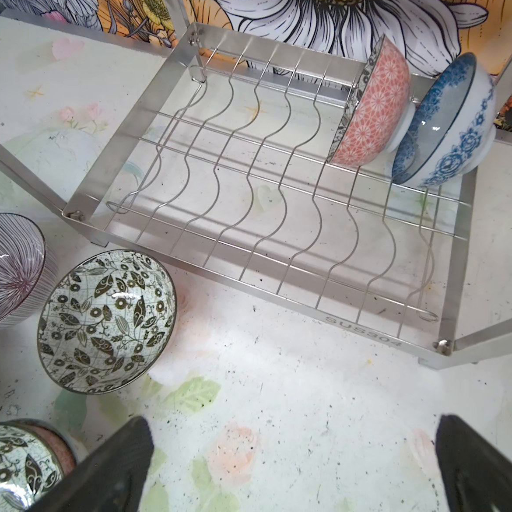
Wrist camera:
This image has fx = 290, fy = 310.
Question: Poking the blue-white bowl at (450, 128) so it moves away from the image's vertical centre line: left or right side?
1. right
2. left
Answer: 2.

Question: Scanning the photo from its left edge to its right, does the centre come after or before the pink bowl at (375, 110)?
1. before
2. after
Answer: 1.

